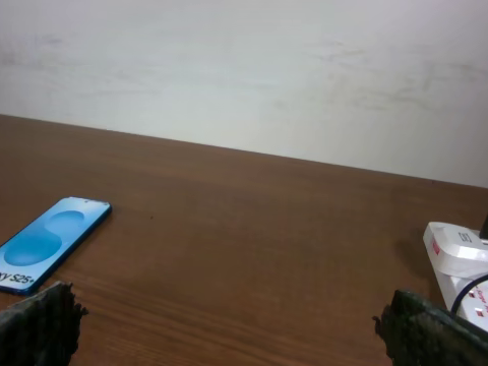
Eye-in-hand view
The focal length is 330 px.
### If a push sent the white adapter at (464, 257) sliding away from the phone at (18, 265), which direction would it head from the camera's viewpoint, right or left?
right

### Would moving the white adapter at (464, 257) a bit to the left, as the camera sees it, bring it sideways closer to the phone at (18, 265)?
yes

